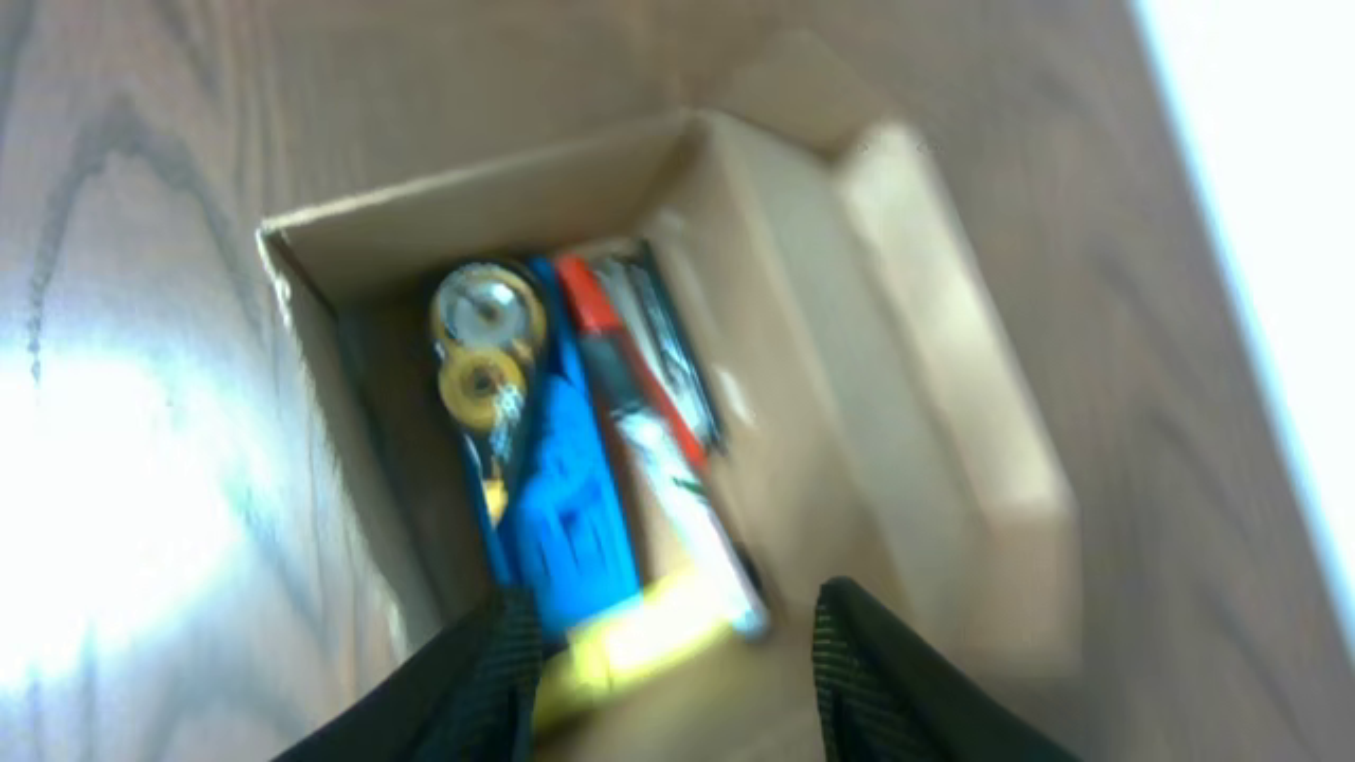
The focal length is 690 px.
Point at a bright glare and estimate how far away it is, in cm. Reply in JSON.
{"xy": [119, 530], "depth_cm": 24.1}
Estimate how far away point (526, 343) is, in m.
0.255
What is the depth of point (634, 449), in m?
0.296
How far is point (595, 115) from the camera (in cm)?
31.6
